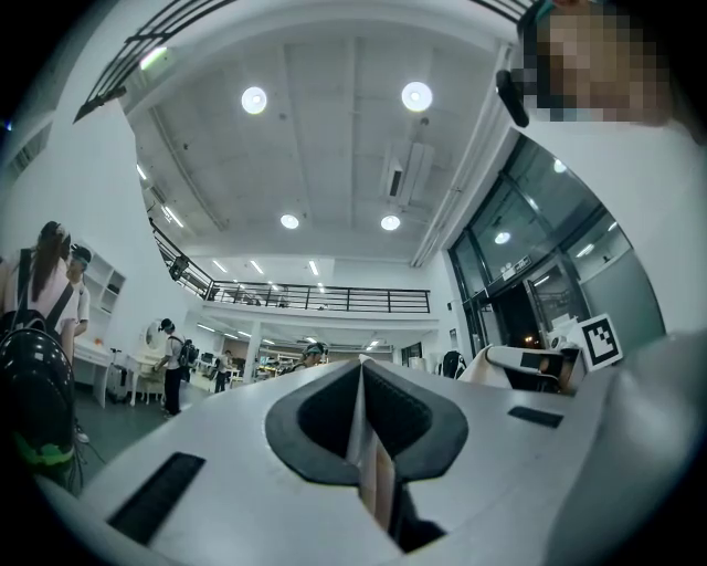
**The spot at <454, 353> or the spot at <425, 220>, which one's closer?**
the spot at <454, 353>

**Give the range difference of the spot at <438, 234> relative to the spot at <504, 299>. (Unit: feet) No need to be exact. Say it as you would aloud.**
six feet

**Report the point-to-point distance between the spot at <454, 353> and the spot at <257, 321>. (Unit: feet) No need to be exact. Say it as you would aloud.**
seventeen feet

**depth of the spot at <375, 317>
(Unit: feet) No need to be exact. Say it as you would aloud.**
fifteen feet

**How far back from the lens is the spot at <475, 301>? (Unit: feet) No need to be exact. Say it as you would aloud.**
nine feet

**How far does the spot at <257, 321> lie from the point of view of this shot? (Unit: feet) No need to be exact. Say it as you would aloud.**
fourteen feet

